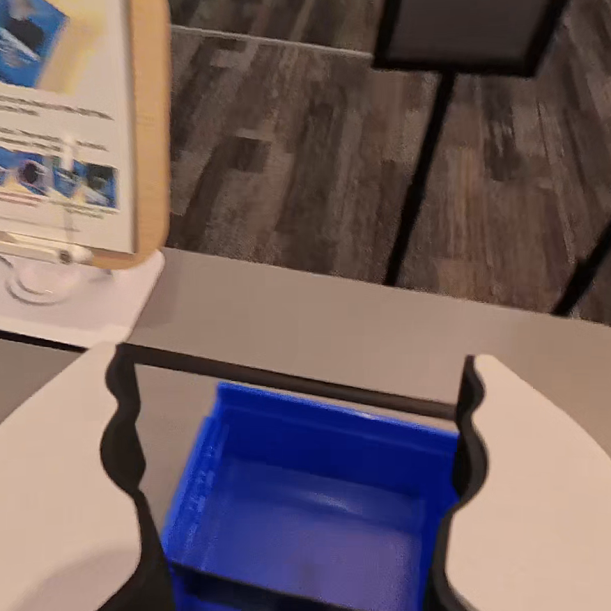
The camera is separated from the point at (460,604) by 2.5 in.
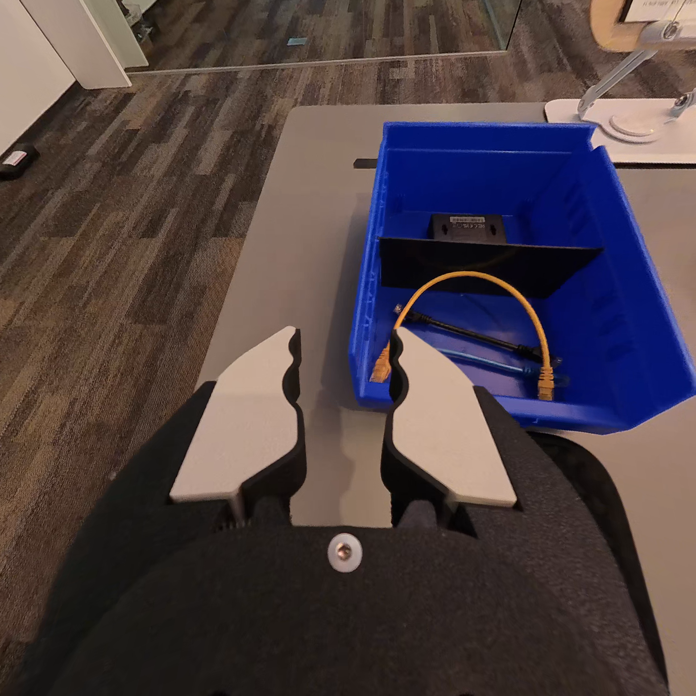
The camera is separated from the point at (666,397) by 7.5 in.
